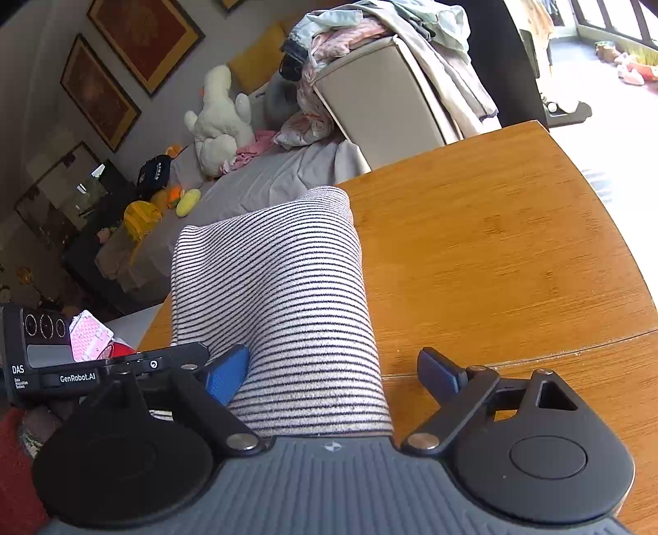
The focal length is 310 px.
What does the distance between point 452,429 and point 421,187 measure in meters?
0.252

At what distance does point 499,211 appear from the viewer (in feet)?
0.650

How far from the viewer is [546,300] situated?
13.7cm

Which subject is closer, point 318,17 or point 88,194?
point 318,17

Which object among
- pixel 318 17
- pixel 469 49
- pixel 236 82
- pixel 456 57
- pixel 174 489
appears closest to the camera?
pixel 174 489

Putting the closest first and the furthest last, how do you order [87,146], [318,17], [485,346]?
[485,346] → [318,17] → [87,146]

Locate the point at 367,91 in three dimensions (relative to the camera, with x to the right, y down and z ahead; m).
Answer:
(0.081, -0.433, 0.607)

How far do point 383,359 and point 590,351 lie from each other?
0.383 ft

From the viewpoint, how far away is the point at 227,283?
0.562 ft

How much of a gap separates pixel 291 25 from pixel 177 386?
1611mm

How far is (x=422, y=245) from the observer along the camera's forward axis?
0.221m

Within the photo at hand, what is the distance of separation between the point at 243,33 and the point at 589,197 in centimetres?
175.6

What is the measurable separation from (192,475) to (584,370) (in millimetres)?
154

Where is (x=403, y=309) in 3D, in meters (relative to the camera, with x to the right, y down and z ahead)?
(0.045, 0.019, 0.191)

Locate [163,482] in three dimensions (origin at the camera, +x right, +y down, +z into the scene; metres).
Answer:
(-0.031, 0.037, 0.040)

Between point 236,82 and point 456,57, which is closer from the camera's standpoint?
point 456,57

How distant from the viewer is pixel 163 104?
1.640 metres

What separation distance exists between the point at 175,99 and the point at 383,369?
2.193 metres

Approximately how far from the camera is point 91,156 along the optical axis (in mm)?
2174

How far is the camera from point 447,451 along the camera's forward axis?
5.4 centimetres

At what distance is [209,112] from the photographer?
1.306 meters

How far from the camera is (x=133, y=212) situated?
67.64 inches
